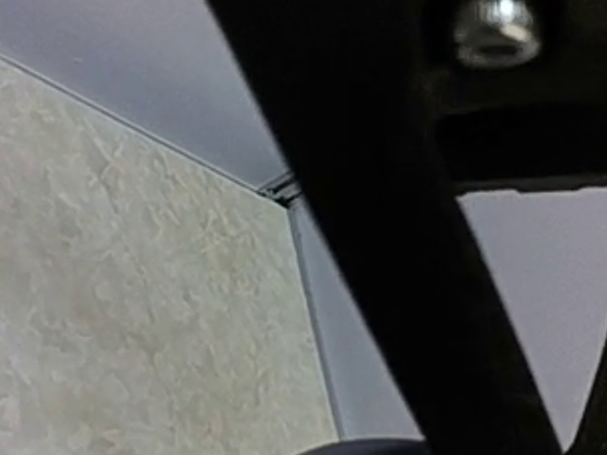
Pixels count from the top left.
- Estimate how far from the lens point (x=203, y=117) is. (Unit: millimeters) Leave out the unit.
= 738
- Need the closer of point (x=49, y=439) and point (x=243, y=167) to the camera.
= point (x=49, y=439)
- From this vantage point, how far off is point (x=249, y=247)? (Unit: millimeters) Leave out the unit.
= 735
- Point (x=269, y=339) is how far from point (x=203, y=117)? (Unit: millimeters) Leave out the unit.
= 250
- Checking: how far is point (x=269, y=339) from my camera right now? (Unit: millimeters) Leave out the unit.
= 687
